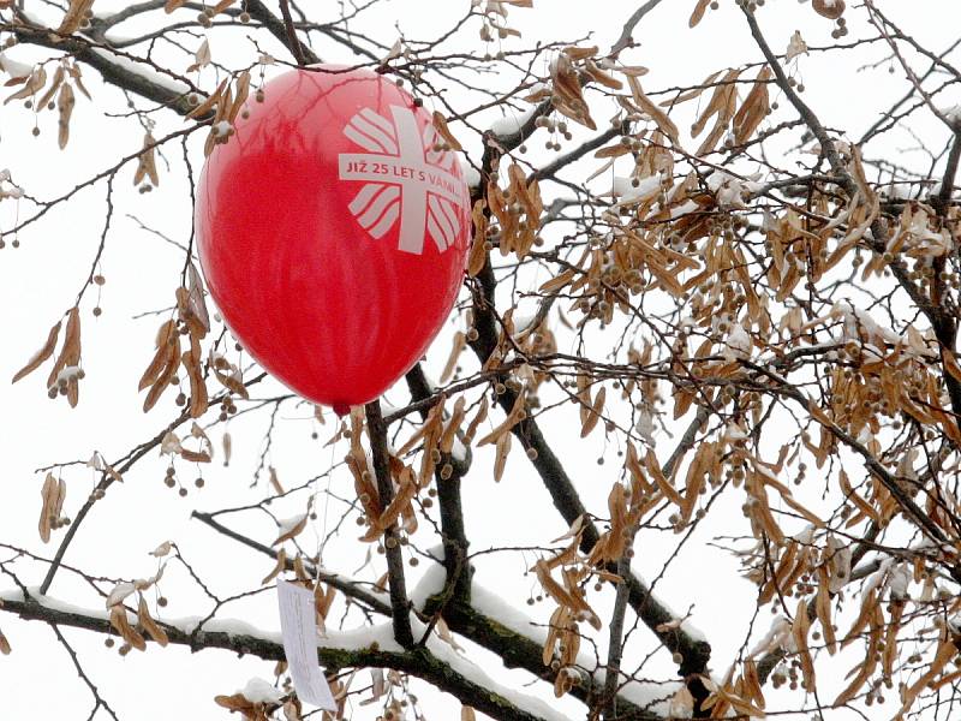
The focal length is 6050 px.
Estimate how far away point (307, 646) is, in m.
6.059
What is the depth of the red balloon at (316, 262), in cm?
584.4
